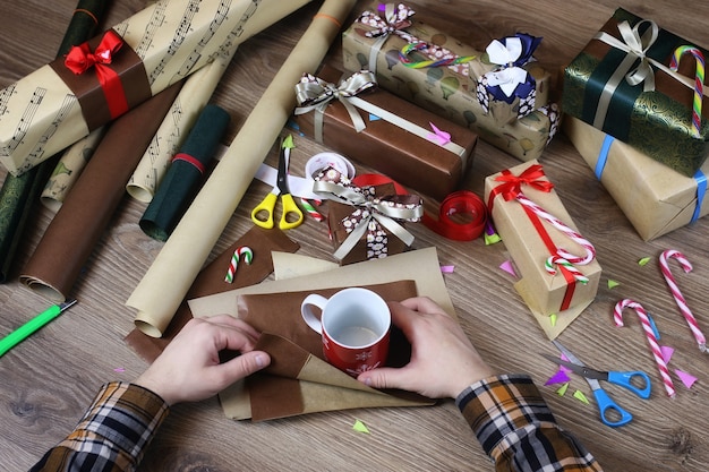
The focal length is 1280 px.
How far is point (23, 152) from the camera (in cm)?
163.0
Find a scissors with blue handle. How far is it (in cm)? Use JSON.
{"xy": [607, 377], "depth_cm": 150.1}
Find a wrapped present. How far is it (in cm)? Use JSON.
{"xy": [385, 130], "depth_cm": 163.1}
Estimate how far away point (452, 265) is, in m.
1.596
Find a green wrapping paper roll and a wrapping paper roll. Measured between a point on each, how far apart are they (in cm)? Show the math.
Green wrapping paper roll: pixel (185, 173), depth ≈ 163.4 cm
Wrapping paper roll: pixel (94, 200), depth ≈ 162.1 cm
Gap across the image ≈ 11.8 cm
Depth gap = 163.4 - 162.1 = 1.3 cm
Total distance = √(gap across the image² + depth gap²) = √(11.8² + 1.3²) = 11.9 cm
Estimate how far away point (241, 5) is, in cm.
172.7
